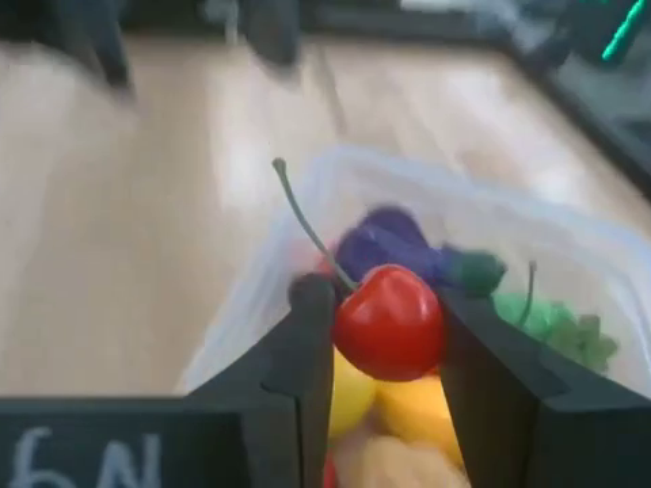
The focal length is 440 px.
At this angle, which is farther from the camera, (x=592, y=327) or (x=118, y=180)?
(x=118, y=180)

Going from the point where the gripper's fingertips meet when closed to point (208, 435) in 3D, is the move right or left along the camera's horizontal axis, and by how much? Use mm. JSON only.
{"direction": "left", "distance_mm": 22}

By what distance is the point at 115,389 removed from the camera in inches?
7.47

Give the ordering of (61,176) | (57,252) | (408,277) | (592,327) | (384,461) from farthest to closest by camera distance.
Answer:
(61,176) → (57,252) → (592,327) → (384,461) → (408,277)

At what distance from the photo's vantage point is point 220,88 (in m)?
0.368

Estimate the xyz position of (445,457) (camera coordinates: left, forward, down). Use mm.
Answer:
(-44, 160, 78)

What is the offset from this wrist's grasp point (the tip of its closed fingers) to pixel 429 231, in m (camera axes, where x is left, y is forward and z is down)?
(-0.039, 0.109, -0.025)

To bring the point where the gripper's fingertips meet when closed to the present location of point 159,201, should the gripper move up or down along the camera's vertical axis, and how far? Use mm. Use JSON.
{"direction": "up", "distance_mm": 44}

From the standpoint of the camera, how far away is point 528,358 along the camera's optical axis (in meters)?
0.068

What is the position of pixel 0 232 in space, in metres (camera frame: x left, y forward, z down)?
(0.172, 0.235, -0.006)

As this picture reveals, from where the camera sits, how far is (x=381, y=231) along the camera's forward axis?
7.83 inches

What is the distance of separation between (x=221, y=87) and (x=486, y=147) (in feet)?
0.758

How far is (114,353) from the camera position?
200mm

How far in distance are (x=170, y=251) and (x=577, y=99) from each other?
405mm

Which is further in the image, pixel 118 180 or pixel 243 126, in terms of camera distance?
pixel 243 126

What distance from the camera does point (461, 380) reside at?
0.081 m

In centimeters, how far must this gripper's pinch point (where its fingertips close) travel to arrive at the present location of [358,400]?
7.1

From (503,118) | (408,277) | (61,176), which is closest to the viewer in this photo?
(408,277)

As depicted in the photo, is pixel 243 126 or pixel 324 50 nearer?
pixel 243 126

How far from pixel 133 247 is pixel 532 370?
8.85 inches

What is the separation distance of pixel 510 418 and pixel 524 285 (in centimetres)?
17.7

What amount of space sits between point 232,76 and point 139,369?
0.277m

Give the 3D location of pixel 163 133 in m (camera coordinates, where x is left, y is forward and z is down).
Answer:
(0.115, 0.314, -0.079)

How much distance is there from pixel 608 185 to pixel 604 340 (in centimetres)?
22.9

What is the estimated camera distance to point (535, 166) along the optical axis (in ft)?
1.211

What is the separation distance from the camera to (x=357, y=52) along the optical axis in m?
0.463

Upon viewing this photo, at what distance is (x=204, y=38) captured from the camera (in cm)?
42.4
